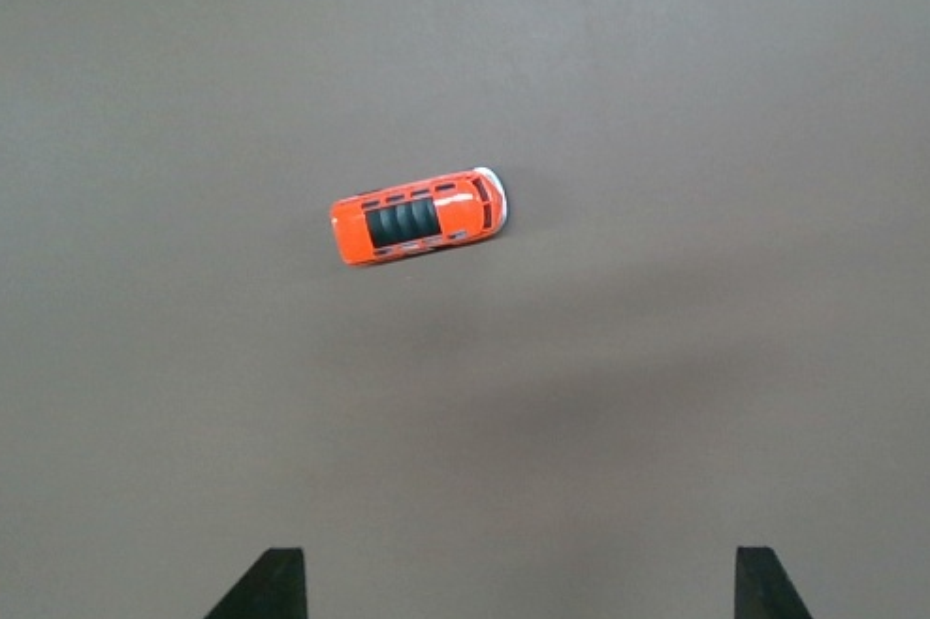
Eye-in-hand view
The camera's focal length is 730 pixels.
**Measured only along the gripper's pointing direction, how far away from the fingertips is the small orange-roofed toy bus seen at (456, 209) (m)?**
Around 0.362 m.

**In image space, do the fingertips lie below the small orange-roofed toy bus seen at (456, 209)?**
Yes.

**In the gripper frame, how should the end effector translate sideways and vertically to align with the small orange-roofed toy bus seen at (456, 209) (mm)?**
Left 70 mm and up 84 mm.

